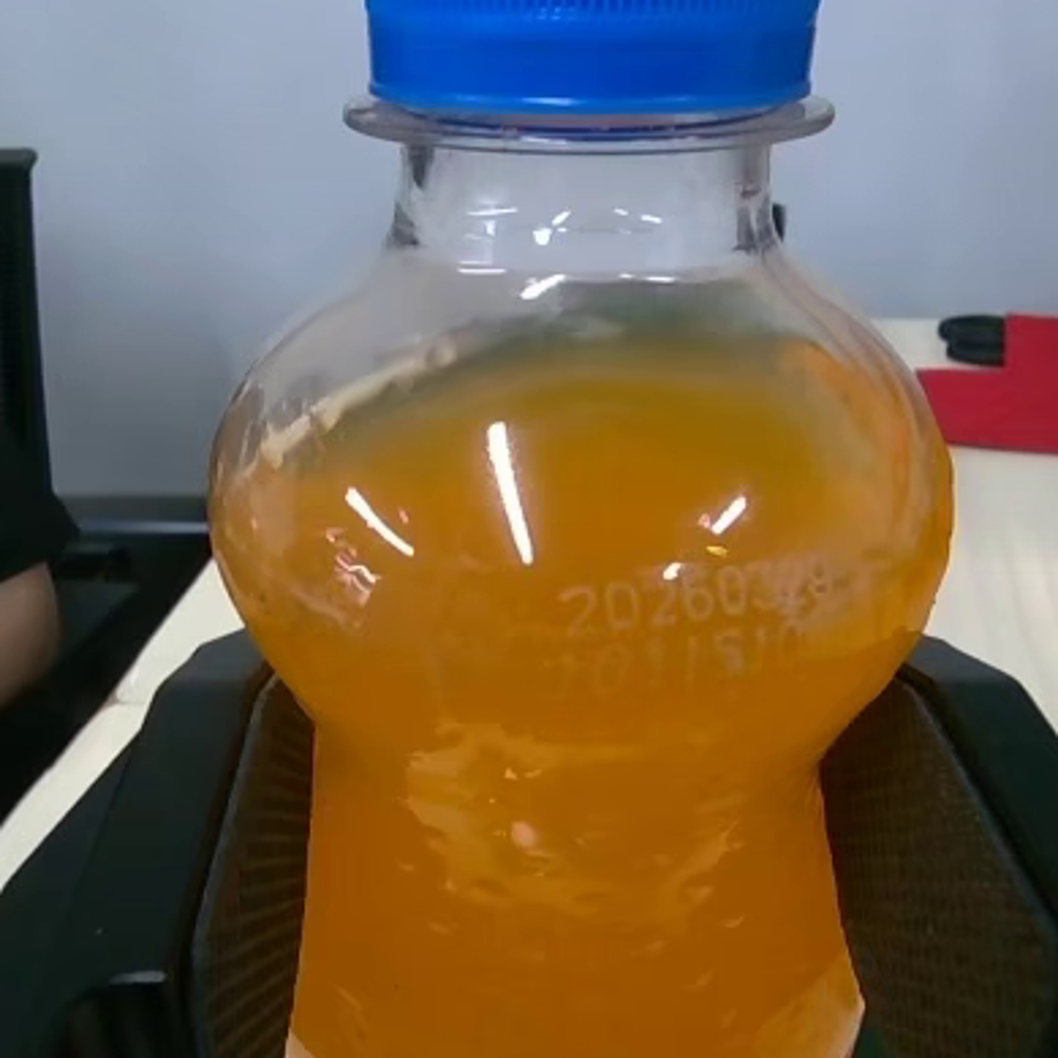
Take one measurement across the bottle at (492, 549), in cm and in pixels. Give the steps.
True span ≈ 5.2 cm
Edges: (216, 549), (947, 549)
Span in the image = 947 − 216 = 731 px
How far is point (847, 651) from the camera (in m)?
0.072
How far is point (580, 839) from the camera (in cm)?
7.6
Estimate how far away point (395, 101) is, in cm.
6.9
